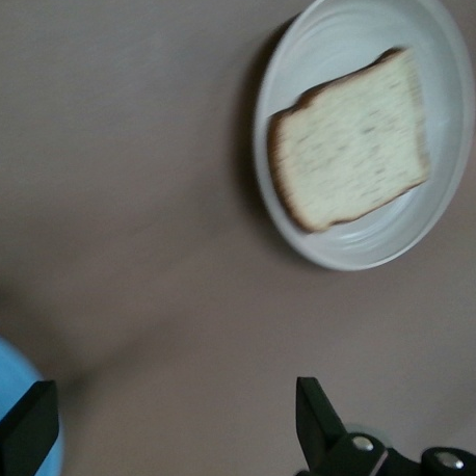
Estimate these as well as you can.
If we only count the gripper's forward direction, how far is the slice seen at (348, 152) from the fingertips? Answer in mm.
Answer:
Still 131 millimeters.
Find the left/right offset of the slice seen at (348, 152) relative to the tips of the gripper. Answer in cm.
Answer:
Approximately 11.2 centimeters right.
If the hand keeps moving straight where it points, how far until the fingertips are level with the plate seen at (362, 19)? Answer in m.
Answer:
0.139 meters.
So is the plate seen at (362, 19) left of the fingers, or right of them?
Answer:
That's right.
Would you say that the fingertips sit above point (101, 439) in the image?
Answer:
Yes.
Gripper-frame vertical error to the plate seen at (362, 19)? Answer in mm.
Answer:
It's 204 millimeters up in the gripper's frame.
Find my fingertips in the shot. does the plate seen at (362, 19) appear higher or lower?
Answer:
In the shot, the plate seen at (362, 19) appears higher than the fingertips.
